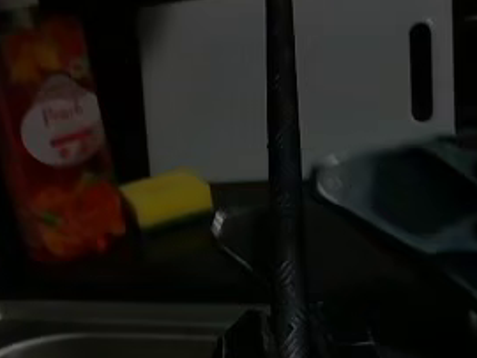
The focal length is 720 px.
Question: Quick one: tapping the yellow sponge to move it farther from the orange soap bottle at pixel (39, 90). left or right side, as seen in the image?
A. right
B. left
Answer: B. left

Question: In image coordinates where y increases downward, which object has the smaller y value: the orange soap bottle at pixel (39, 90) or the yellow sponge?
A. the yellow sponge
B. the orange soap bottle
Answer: B. the orange soap bottle

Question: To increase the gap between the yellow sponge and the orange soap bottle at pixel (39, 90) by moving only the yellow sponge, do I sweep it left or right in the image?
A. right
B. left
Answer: A. right

